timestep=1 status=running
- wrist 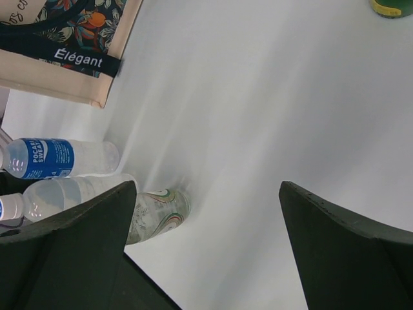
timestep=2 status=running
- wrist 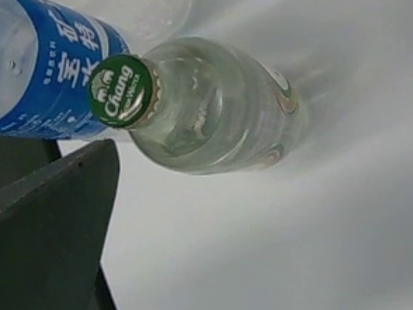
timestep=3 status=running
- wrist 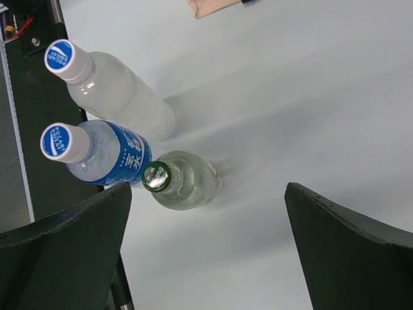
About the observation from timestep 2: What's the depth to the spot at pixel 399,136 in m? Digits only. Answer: 0.319
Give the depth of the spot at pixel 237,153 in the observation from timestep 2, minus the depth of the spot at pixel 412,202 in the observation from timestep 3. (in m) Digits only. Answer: -0.080
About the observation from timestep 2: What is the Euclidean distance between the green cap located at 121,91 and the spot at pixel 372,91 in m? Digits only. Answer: 0.183
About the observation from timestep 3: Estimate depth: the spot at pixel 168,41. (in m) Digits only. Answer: 0.436
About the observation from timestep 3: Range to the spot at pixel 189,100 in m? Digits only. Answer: 0.414
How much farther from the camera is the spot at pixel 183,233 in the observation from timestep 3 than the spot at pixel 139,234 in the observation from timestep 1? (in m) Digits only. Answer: 0.074
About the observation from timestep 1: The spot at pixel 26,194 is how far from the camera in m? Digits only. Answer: 0.322
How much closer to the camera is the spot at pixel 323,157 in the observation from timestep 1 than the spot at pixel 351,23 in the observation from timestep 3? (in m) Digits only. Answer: 0.063
